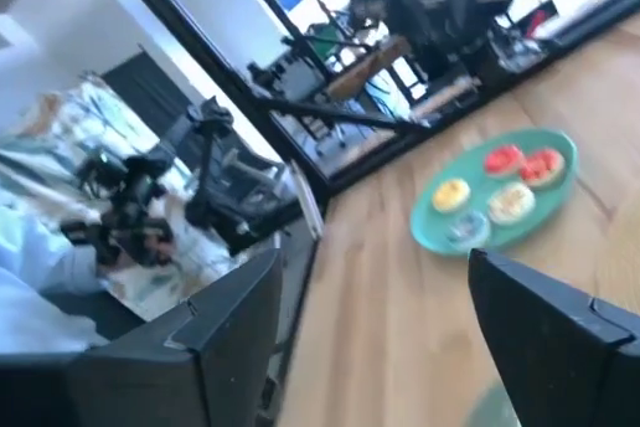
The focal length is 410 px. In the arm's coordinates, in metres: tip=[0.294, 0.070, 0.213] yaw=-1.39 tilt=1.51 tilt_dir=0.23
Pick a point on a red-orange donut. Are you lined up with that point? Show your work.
Red-orange donut: at (540, 171)
Spot straight below the gripper: below the picture
Offset right in the picture ≈ 0.092 m
Offset up in the picture ≈ 0.308 m
Picture right, in the arm's axes = (cos(yaw), sin(yaw)) = (cos(-1.39), sin(-1.39)) = (0.180, -0.984)
Picture up, in the arm's axes = (-sin(yaw), cos(yaw)) = (0.984, 0.180)
Move = offset right * picture right + offset up * picture up = 0.092 * (0.180, -0.984) + 0.308 * (0.984, 0.180) = (0.320, -0.035) m
Target = tip + move = (0.294, 0.070) + (0.320, -0.035) = (0.614, 0.035) m
Length of the move = sqrt(0.320^2 + (-0.035)^2) = 0.322 m
Lined up (within 0.02 m)? 0.322 >= 0.02, so no
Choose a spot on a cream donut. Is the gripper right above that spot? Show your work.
Cream donut: at (512, 202)
Spot straight below the gripper: below the picture
Offset right in the picture ≈ 0.049 m
Offset up in the picture ≈ 0.281 m
Picture right, in the arm's axes = (cos(yaw), sin(yaw)) = (cos(-1.39), sin(-1.39)) = (0.180, -0.984)
Picture up, in the arm's axes = (-sin(yaw), cos(yaw)) = (0.984, 0.180)
Move = offset right * picture right + offset up * picture up = 0.049 * (0.180, -0.984) + 0.281 * (0.984, 0.180) = (0.285, 0.002) m
Target = tip + move = (0.294, 0.070) + (0.285, 0.002) = (0.579, 0.072) m
Length of the move = sqrt(0.285^2 + 0.002^2) = 0.285 m
Lined up (within 0.02 m)? 0.285 >= 0.02, so no
